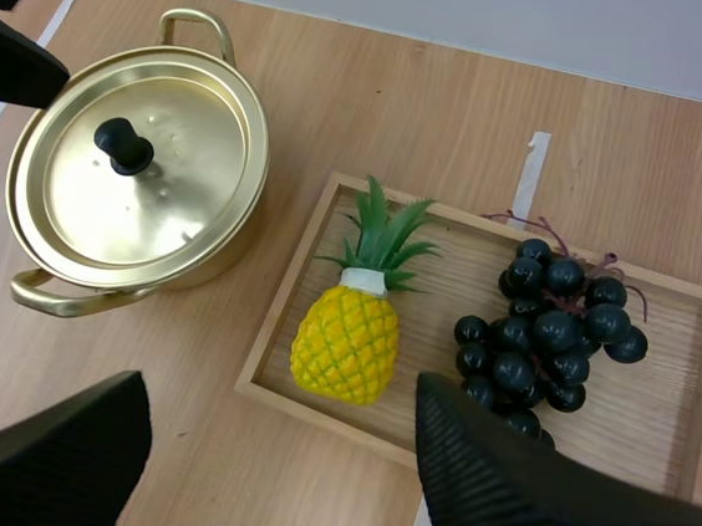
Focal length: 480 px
From where this photo was taken, how far away is pixel x=483, y=352 in inches? 10.6 inches.
From where this photo was taken, how far away is pixel x=154, y=471 in inches? 12.0 inches.
From where this photo was taken, how far away is pixel x=106, y=147 in inches? 10.6 inches.
